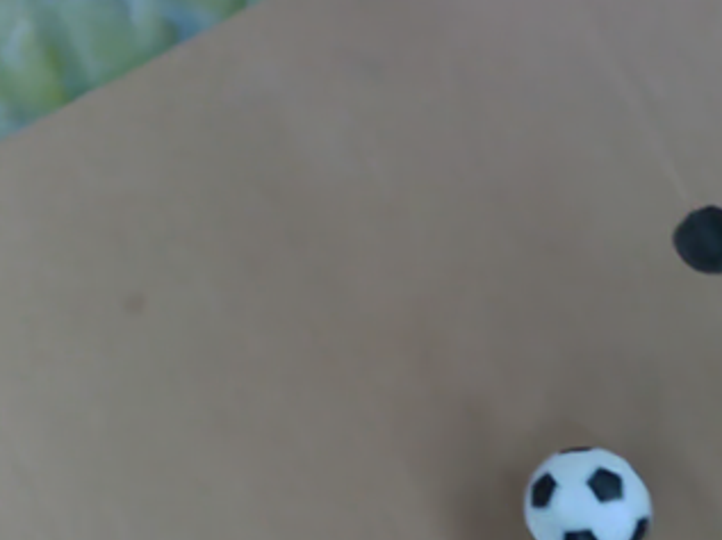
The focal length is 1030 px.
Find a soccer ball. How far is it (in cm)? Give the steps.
Pixel: (586, 506)
Edge pixels: (524, 509), (650, 509)
Size in pixels = 650 - 524 = 126 px
Actual size ~ 3.5 cm
Depth = focal length * actual size / size in pixels = 1030 * 3.5 / 126 = 28.6 cm
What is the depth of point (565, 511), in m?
0.285
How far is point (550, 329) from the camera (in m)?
0.321
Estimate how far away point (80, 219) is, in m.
0.326
